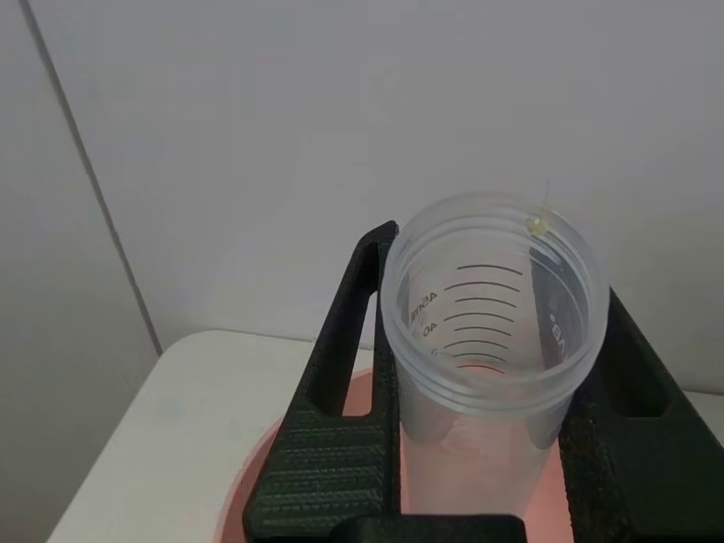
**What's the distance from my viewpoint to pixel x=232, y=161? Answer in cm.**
~27.4 centimeters

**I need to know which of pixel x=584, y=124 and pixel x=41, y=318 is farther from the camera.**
Pixel x=41, y=318

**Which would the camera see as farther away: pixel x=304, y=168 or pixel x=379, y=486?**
Pixel x=304, y=168

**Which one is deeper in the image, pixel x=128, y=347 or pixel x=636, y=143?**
Pixel x=128, y=347

